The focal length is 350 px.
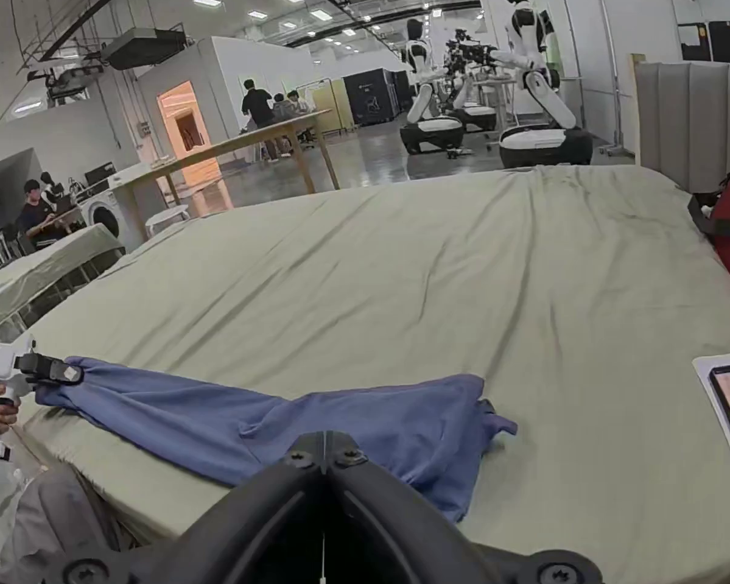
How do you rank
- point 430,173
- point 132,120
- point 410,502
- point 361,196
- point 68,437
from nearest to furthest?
point 410,502, point 68,437, point 361,196, point 430,173, point 132,120

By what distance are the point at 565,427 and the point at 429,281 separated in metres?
0.326

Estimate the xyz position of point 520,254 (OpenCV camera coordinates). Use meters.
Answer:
(0.275, -0.065, 0.571)

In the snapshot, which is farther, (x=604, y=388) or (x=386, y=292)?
(x=386, y=292)

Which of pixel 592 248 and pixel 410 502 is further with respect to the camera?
pixel 592 248

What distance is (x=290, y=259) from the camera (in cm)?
75.0

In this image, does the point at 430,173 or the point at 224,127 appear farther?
the point at 224,127

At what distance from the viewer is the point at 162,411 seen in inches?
14.50

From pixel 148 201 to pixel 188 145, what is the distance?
525.4 cm

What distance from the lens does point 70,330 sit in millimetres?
692

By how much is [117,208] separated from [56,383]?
2.633 metres

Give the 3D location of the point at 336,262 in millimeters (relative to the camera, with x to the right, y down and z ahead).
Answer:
(-57, -60, 688)

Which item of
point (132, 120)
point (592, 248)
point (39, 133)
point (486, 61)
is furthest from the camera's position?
point (132, 120)

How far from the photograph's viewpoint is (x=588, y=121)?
3056mm

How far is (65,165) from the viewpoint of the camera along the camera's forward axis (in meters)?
4.875

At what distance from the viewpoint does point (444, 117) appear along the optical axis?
356.8 cm

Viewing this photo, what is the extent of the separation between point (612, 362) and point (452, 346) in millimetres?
201

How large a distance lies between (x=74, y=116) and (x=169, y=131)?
2285 millimetres

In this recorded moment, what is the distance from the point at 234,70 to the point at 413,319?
7.780m

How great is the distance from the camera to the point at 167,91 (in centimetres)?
595.3

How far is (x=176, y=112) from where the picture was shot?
6253 mm

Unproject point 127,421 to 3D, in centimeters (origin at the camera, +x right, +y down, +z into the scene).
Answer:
(-31.1, 17.6, 36.4)

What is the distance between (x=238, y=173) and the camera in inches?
247.67
